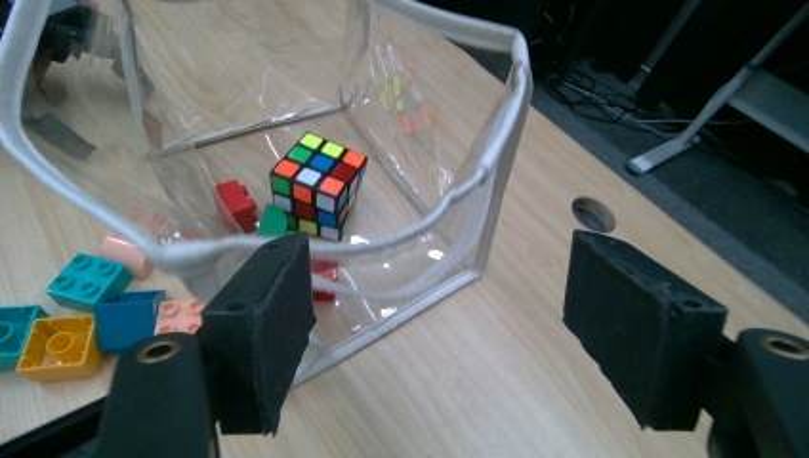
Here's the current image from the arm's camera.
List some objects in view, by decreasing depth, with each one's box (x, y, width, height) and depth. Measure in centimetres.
- red toy brick: [216, 179, 42, 54]; 31.4 cm
- green toy brick: [258, 204, 30, 33]; 31.0 cm
- rubik's cube: [271, 134, 97, 106]; 30.6 cm
- pink toy brick: [99, 233, 54, 48]; 28.6 cm
- pink toy brick: [155, 300, 49, 34]; 26.5 cm
- blue toy brick: [48, 254, 84, 59]; 26.2 cm
- blue toy brick: [95, 290, 71, 65]; 25.0 cm
- orange toy brick: [17, 315, 84, 67]; 24.2 cm

